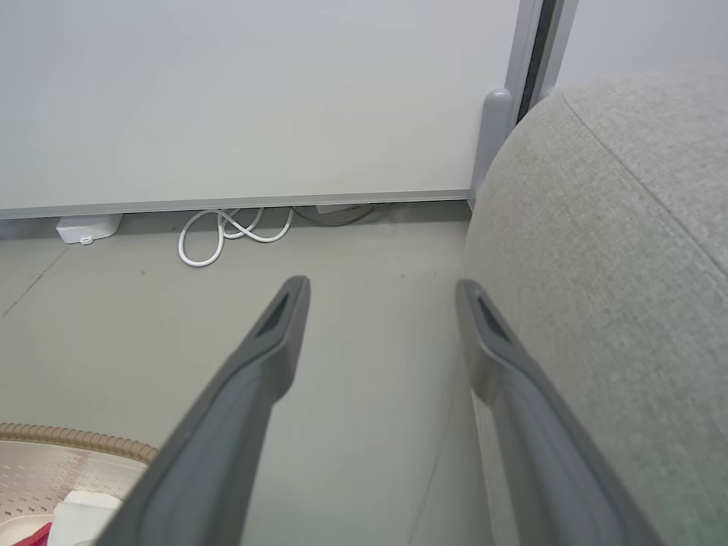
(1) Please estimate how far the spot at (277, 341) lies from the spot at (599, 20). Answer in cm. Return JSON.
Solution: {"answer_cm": 58.5}
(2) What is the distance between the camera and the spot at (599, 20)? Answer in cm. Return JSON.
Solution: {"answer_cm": 43.9}
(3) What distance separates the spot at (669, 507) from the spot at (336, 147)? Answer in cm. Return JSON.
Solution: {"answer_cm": 55.0}
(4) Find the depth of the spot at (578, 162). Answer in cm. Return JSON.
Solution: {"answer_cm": 18.9}
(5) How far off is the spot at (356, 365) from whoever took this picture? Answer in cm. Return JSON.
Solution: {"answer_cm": 47.9}
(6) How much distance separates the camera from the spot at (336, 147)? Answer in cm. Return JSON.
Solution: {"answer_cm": 56.5}
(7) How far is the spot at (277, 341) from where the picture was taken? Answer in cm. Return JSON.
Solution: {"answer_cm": 8.2}
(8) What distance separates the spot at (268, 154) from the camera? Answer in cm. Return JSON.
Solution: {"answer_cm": 57.3}
